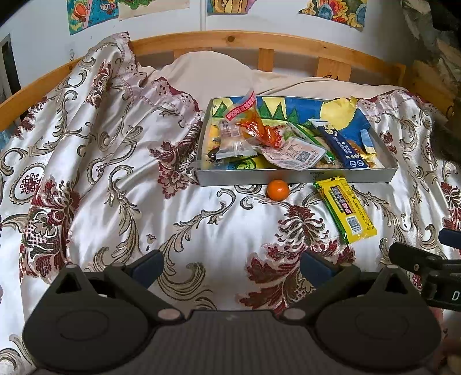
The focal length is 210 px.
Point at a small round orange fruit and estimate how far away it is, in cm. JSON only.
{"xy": [277, 189], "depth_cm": 30.8}
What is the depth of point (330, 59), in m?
0.513
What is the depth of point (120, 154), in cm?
30.0
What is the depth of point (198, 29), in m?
0.523
